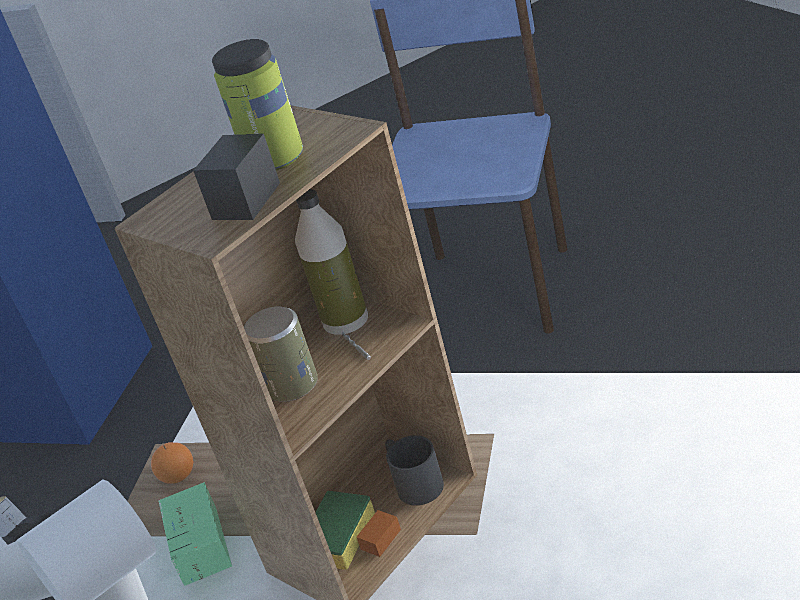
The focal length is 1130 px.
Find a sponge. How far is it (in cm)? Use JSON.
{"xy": [343, 523], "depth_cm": 168.7}
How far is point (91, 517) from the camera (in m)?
1.050
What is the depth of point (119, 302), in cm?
329.3
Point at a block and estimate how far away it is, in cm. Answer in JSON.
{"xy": [237, 177], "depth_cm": 125.6}
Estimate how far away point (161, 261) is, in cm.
131.7
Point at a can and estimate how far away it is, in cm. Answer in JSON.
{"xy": [281, 353], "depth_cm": 145.9}
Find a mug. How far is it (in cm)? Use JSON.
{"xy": [416, 479], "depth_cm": 170.3}
